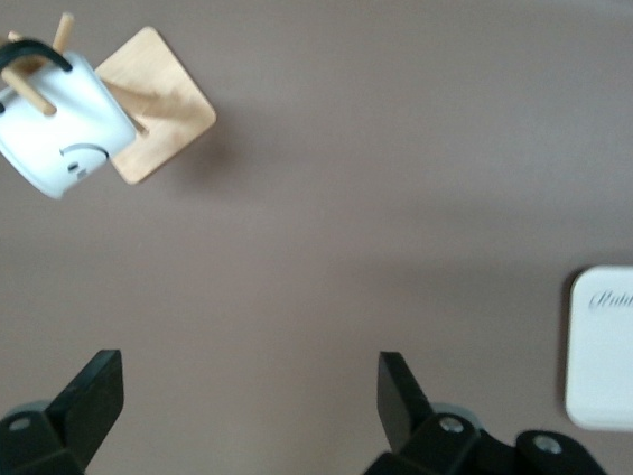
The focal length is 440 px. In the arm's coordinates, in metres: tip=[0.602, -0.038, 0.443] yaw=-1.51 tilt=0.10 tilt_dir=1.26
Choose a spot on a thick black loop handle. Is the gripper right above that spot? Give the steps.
Thick black loop handle: pixel (9, 52)
Where the gripper would land: (300, 238)
Gap right in the picture ≈ -0.178 m
Gap up in the picture ≈ 0.166 m
Picture right, in the arm's axes = (cos(yaw), sin(yaw)) = (cos(-1.51), sin(-1.51)) = (0.061, -0.998)
Picture up, in the arm's axes = (-sin(yaw), cos(yaw)) = (0.998, 0.061)
Move = gap right × picture right + gap up × picture up = -0.178 × (0.061, -0.998) + 0.166 × (0.998, 0.061) = (0.155, 0.188) m
New position = tip + move = (0.602, -0.038) + (0.155, 0.188) = (0.757, 0.150) m
Length of the move = √(0.155² + 0.188²) = 0.244 m
Lined up (within 0.02 m)? 0.244 ≥ 0.02, so no
